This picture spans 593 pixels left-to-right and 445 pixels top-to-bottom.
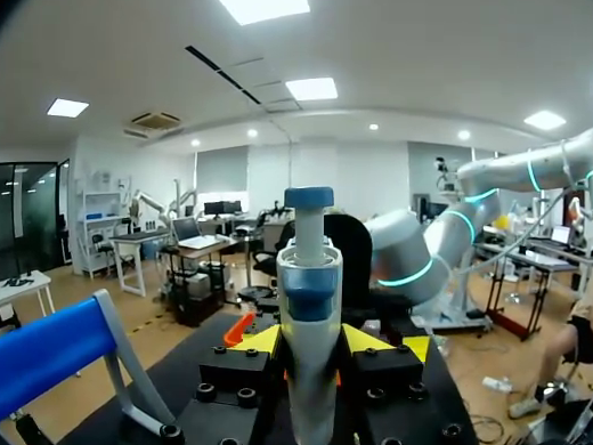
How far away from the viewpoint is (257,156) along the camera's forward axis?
5669 millimetres

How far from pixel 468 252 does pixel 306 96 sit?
274.5 cm

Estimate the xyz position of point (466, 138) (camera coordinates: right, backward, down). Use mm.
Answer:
(3387, -3782, -1756)

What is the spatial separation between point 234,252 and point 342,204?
2.530m

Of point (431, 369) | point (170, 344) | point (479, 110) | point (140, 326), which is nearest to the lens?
point (431, 369)

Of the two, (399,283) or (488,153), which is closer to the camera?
(399,283)

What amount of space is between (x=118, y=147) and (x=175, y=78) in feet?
8.808

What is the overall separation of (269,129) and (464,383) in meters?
4.743

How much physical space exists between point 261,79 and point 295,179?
2996 millimetres

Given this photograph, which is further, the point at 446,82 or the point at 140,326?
the point at 446,82

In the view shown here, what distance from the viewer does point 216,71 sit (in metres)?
2.230

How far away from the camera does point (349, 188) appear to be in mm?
5183

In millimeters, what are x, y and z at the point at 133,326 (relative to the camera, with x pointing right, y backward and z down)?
(-1605, -1810, 982)

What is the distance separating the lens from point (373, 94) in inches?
114.02

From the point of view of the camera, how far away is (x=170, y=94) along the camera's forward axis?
8.453 feet

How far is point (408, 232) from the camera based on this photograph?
1.097 ft

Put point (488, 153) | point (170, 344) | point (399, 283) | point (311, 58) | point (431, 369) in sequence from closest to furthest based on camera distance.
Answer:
1. point (399, 283)
2. point (431, 369)
3. point (170, 344)
4. point (311, 58)
5. point (488, 153)

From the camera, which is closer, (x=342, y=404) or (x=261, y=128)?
(x=342, y=404)

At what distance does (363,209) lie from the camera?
16.892 feet

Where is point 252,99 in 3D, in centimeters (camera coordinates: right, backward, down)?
(-65.2, -316.8, -178.7)

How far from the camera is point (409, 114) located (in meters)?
3.218

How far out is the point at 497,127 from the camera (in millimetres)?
2792

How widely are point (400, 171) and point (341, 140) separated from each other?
1481 mm
